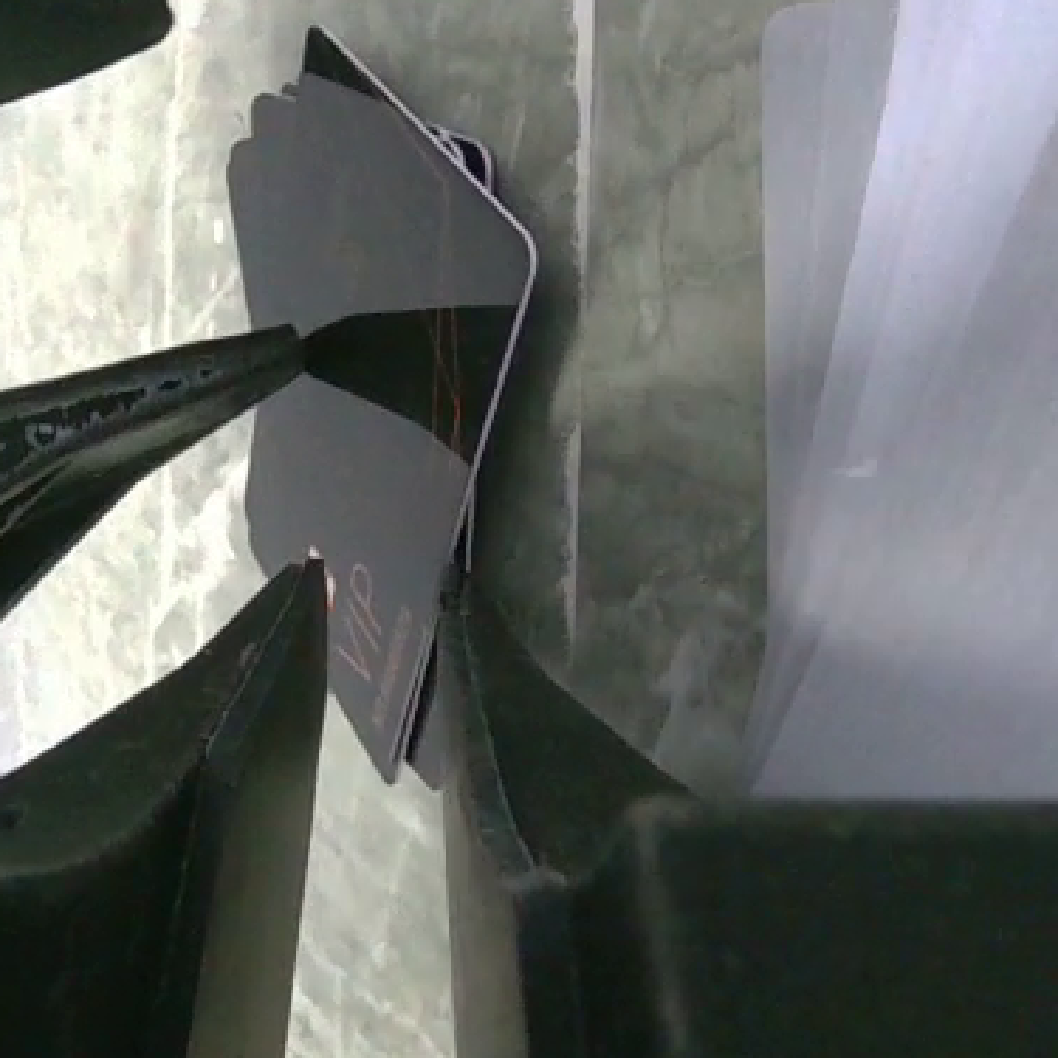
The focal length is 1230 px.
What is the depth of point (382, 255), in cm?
15.5
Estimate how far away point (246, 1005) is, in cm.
8.7
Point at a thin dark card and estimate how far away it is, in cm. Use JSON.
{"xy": [382, 246], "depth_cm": 15.4}
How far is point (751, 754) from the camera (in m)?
0.111
